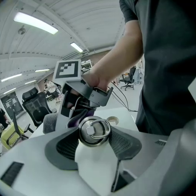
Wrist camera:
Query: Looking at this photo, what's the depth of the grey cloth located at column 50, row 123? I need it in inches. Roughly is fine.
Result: Maybe 4 inches.
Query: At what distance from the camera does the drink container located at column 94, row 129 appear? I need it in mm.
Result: 96 millimeters.
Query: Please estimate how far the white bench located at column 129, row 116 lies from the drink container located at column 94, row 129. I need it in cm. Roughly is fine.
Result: Approximately 22 centimeters.
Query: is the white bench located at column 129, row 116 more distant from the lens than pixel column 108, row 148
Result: Yes
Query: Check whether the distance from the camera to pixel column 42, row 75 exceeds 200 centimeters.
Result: Yes
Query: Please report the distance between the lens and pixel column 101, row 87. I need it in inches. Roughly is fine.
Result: I'd say 6 inches.
